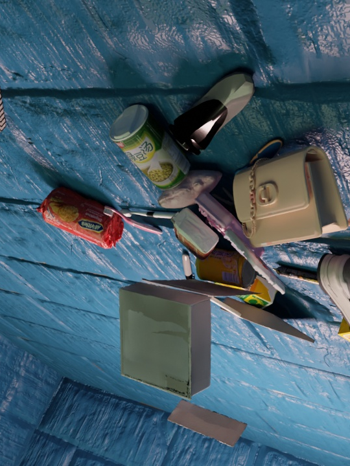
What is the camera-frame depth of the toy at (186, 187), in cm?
92.5
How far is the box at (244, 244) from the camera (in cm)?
94.1
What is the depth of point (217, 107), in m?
0.730
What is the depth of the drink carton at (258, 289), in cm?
121.3
